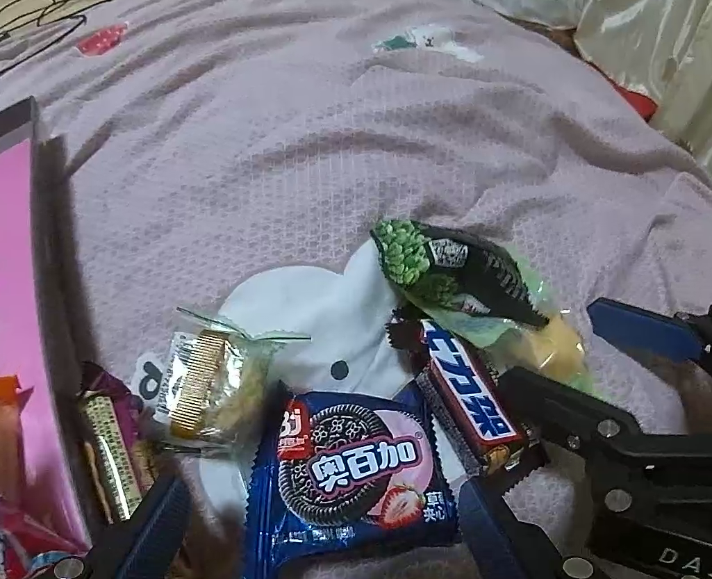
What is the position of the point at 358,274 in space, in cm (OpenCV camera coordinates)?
(0.1, -0.6, 17.0)

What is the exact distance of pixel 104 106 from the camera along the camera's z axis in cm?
23.6

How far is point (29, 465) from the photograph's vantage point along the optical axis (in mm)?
116

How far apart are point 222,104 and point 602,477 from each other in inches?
10.39

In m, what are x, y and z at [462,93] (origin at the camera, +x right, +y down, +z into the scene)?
(0.064, -0.119, 0.232)

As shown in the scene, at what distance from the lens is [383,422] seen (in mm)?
133

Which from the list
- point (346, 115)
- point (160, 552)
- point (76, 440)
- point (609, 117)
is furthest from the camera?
point (609, 117)

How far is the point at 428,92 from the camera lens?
0.764ft

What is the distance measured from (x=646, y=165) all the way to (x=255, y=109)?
0.921 feet

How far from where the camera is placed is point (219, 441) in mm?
120

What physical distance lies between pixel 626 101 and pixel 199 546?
491 mm

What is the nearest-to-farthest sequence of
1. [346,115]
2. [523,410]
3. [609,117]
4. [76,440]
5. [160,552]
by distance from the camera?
[160,552], [76,440], [523,410], [346,115], [609,117]

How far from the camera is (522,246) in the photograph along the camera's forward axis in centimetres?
20.0

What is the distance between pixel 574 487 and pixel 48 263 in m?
0.23

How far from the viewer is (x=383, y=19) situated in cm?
33.6

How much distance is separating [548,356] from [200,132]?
0.21 m

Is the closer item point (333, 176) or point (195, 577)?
point (195, 577)

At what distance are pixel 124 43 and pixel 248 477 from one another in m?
0.38

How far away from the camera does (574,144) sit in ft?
0.84

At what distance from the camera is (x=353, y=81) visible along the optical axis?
252 mm

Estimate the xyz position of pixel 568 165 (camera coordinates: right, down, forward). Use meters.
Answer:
(0.142, -0.088, 0.256)

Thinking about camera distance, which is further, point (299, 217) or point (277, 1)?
point (277, 1)
